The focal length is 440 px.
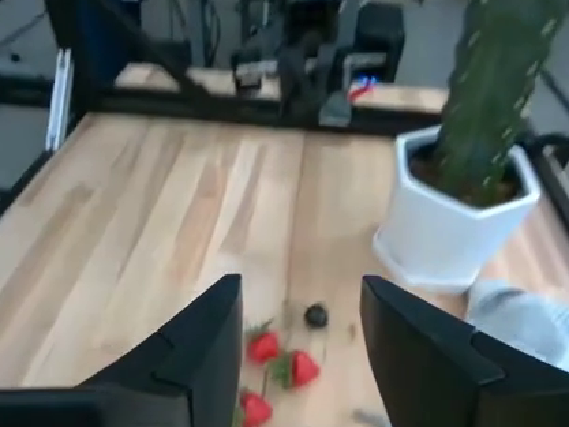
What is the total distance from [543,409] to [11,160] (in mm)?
2402

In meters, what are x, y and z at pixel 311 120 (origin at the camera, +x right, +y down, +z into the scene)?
(0.044, -0.151, 0.728)

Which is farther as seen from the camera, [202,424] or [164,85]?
[164,85]

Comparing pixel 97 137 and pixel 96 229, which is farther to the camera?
pixel 97 137

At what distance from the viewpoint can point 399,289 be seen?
9.6 cm

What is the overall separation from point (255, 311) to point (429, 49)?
121.31 inches

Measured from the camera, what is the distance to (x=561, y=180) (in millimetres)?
644

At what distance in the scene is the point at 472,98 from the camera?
0.371 metres

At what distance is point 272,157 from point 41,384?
42.4 cm

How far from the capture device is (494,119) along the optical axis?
1.239ft

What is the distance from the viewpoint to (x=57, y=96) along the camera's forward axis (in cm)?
67.6

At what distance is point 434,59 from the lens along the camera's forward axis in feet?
9.791

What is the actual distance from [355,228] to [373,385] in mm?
211

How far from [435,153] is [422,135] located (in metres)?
0.031

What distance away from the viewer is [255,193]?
0.614m

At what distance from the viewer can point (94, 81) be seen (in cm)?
72.7

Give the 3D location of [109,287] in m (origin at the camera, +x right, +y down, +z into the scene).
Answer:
(-0.193, 0.081, 0.482)

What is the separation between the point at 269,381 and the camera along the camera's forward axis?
0.413 m

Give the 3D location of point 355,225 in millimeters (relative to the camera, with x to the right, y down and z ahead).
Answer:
(91, 16, 574)

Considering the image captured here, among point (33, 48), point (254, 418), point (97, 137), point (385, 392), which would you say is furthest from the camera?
point (33, 48)

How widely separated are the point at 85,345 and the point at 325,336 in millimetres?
239

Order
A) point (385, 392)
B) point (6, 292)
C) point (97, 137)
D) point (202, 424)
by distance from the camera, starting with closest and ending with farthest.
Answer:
point (202, 424) < point (385, 392) < point (6, 292) < point (97, 137)
